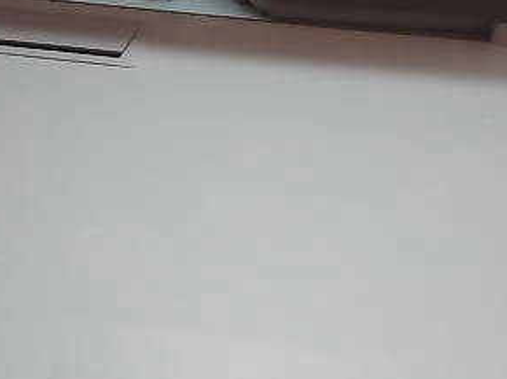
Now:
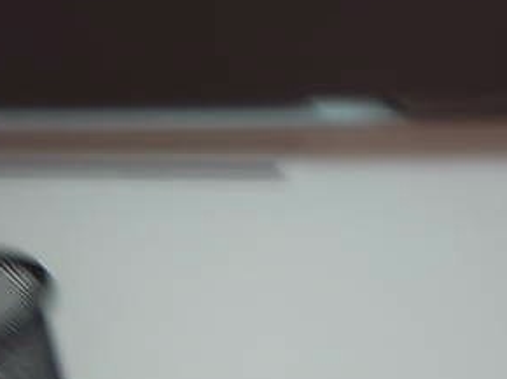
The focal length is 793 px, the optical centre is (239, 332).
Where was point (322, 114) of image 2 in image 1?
[172, 2]
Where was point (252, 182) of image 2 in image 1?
[90, 60]
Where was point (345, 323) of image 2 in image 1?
[170, 212]
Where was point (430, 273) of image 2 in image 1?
[262, 170]
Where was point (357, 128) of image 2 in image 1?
[207, 19]
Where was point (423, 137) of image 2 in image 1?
[273, 37]
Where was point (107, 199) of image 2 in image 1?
out of view
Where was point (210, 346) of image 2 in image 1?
[24, 223]
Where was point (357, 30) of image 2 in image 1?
out of view
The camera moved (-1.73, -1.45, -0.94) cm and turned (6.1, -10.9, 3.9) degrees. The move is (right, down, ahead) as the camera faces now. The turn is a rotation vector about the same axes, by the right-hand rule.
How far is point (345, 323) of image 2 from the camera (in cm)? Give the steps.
Same point in image 1: (170, 212)
Lens distortion: small
Corrected for the turn = (170, 212) rotated by (-6.1, 10.9, -3.9) degrees = (316, 297)
Parallax in x = 316 - 345 = -29 px
Pixels from centre = 316 - 239 = 77 px
Depth = (focal length * move right - pixels from centre * move ahead) / parallax = (793 * (-1.73) - 77 * (-0.94)) / (-29) = (-1371.89 - (-72.38)) / (-29) = -1299.51 / (-29) = 44.8 cm
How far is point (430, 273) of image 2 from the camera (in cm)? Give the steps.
Same point in image 1: (262, 170)
Lens distortion: small
Corrected for the turn = (262, 170) rotated by (-6.1, 10.9, -3.9) degrees = (406, 248)
Parallax in y = 248 - 273 = -25 px
Pixels from centre = 248 - 332 = -84 px
Depth = (focal length * move down - pixels from centre * move ahead) / parallax = (793 * (-1.45) - (-84) * (-0.94)) / (-25) = (-1149.85 - 78.96) / (-25) = -1228.81 / (-25) = 49.2 cm
